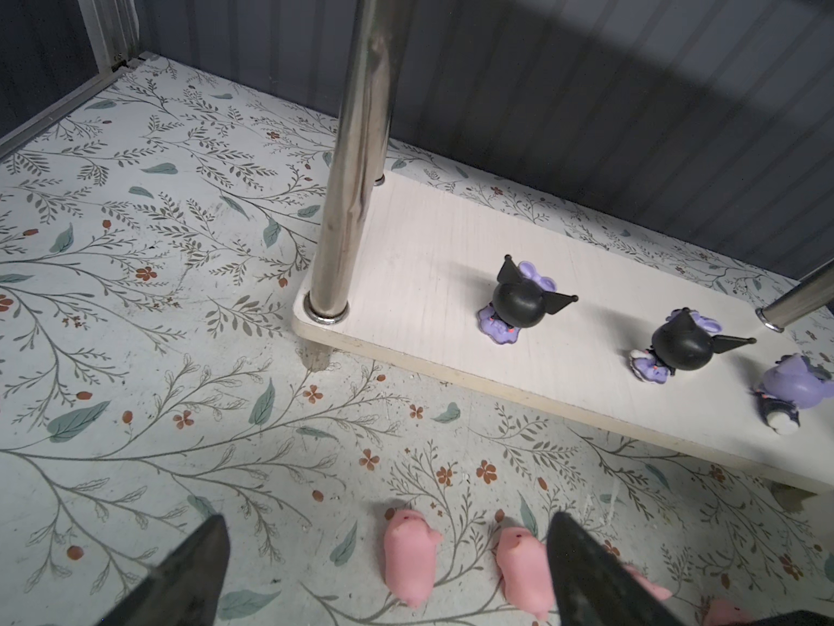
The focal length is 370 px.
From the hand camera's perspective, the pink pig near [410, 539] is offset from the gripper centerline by 4.5 inches down.
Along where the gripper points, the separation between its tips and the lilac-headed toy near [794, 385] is 6.9 inches.
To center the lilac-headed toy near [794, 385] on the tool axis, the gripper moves 12.9 inches to the right and 3.3 inches down.
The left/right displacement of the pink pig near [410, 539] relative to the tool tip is 0.6 inches to the right.
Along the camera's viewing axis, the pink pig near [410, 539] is 8.5 inches out.
